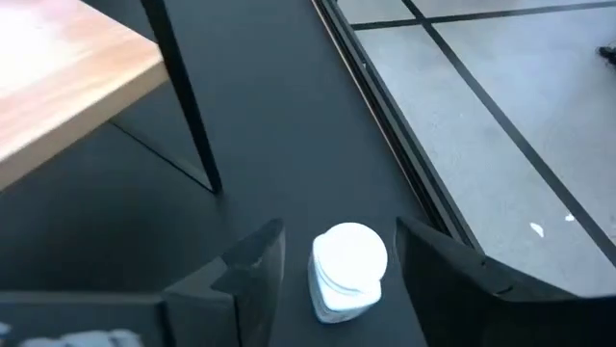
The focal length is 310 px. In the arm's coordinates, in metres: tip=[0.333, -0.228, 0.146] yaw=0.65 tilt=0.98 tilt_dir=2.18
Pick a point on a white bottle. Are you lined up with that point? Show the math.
White bottle: pixel (348, 270)
Where the gripper would land if it went straight down: (317, 294)
Error right in the picture ~ 0.015 m
Error up in the picture ~ 0.007 m
Picture right, in the arm's axes = (cos(yaw), sin(yaw)) = (cos(0.65), sin(0.65)) = (0.796, 0.605)
Picture up, in the arm's axes = (-sin(yaw), cos(yaw)) = (-0.605, 0.796)
Move = error right * picture right + error up * picture up = 0.015 * (0.796, 0.605) + 0.007 * (-0.605, 0.796) = (0.008, 0.015) m
New position = tip + move = (0.333, -0.228) + (0.008, 0.015) = (0.341, -0.213) m
Distance to move = sqrt(0.008**2 + 0.015**2) = 0.017 m
Lined up (within 0.02 m)? 0.017 < 0.02, so yes
